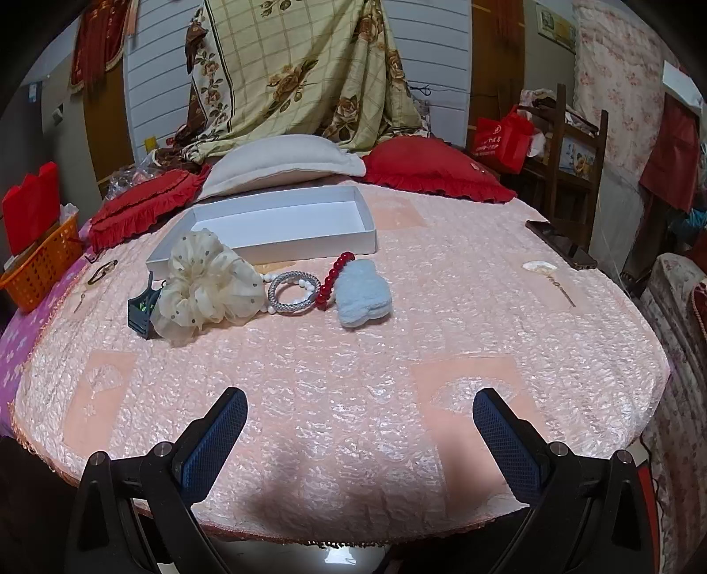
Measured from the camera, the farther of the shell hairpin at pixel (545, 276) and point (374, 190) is point (374, 190).
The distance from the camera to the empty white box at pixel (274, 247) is 33 cm.
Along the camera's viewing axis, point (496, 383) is 21 cm out.
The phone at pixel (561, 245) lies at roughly 39 cm from the camera.
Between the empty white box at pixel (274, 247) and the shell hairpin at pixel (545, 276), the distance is 38 cm.
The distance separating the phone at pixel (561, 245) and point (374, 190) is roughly 40 cm.
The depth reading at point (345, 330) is 25 cm.
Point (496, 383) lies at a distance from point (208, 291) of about 28 cm.
